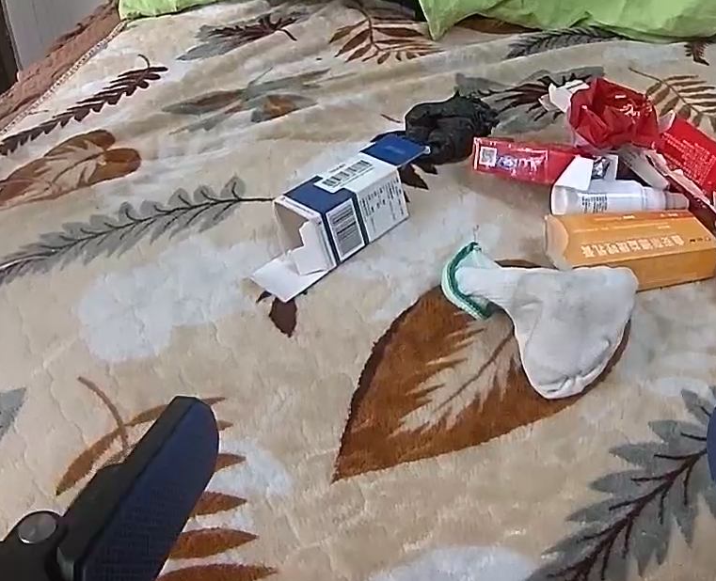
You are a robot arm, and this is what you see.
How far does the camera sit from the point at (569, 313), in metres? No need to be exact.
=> 0.24 m.
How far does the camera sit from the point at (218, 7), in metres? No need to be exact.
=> 0.68 m.
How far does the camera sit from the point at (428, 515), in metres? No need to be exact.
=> 0.23 m.
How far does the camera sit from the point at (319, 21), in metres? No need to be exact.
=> 0.63 m.
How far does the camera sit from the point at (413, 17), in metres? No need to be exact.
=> 0.64 m.
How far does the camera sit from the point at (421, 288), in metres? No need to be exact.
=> 0.32 m.
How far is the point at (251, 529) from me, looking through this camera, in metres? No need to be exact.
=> 0.23 m.
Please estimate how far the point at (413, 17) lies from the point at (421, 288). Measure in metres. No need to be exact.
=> 0.45 m.
